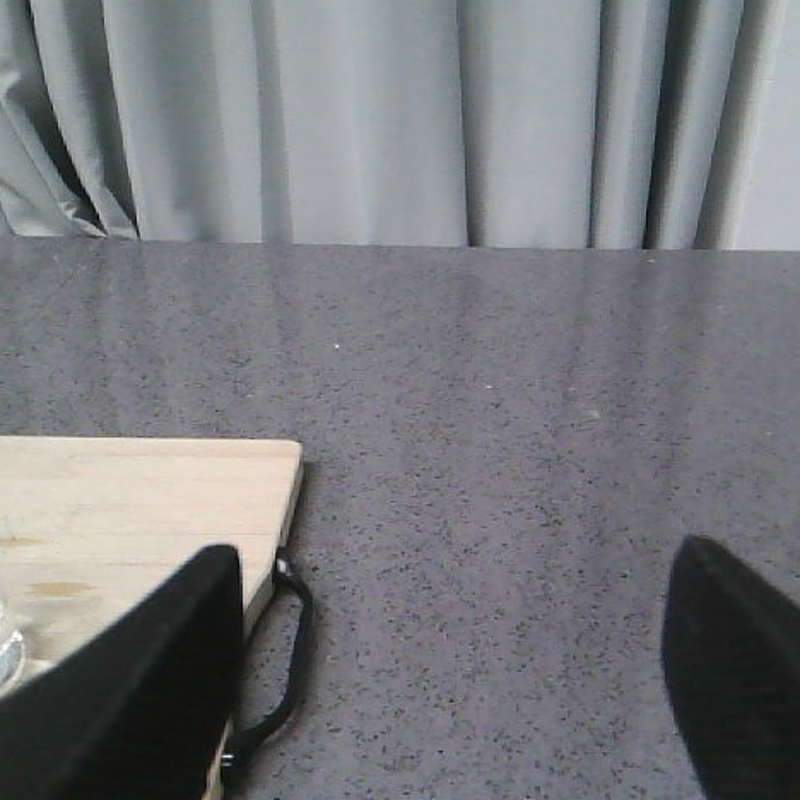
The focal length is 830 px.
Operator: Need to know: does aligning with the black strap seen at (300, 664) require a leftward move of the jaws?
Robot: Yes
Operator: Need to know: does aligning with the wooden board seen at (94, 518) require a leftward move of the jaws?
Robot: Yes
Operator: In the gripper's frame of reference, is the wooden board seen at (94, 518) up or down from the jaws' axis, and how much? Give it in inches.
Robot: 5.4 inches down
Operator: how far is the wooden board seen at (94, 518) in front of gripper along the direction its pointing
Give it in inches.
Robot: 10.1 inches
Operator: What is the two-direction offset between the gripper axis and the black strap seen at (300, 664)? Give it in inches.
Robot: 2.6 inches left / 6.4 inches down
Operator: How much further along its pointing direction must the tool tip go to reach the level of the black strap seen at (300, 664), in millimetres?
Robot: 182 millimetres
